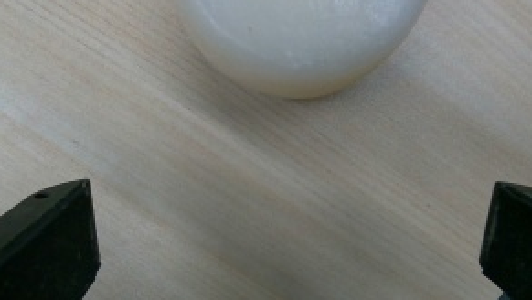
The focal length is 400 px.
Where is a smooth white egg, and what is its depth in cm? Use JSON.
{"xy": [298, 15], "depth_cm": 8.5}
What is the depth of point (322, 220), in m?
0.130
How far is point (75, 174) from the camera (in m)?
0.127
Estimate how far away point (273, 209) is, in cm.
13.0
